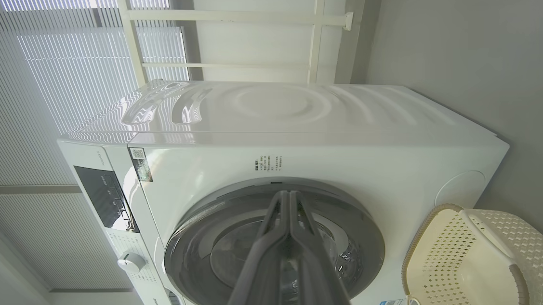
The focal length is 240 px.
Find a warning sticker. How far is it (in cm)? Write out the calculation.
Pixel: (269, 163)
Opposite edges: (254, 163), (282, 163)
Apparent size = 282 − 254 = 28 px
Actual size ≈ 4.9 cm
Depth = focal length × actual size / apparent size = 240 × 4.9 / 28 = 42.0 cm
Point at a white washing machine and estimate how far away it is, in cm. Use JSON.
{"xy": [183, 159], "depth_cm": 40.2}
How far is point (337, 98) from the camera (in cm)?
67.7
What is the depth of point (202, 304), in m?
0.583
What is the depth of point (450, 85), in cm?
61.3
